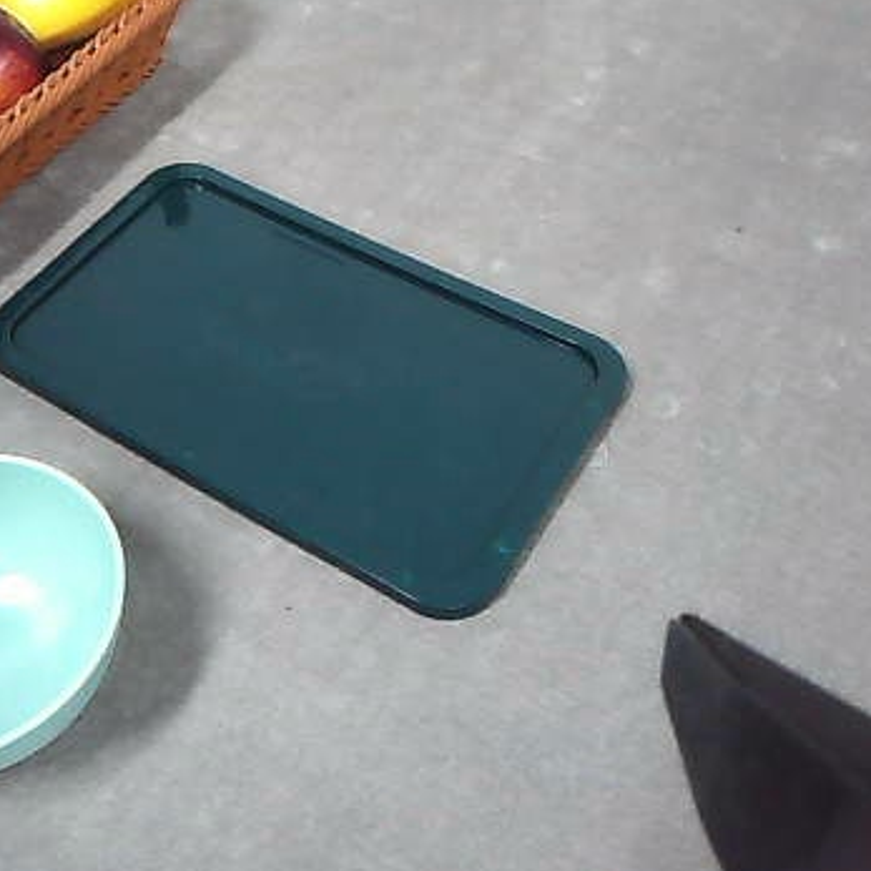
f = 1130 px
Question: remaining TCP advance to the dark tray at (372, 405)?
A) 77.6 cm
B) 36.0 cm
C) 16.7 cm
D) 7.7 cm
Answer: B

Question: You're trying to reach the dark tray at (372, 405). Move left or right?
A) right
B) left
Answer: A

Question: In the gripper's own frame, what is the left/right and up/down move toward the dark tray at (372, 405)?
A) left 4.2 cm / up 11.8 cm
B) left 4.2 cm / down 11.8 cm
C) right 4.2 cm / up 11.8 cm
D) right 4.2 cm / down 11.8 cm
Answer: D

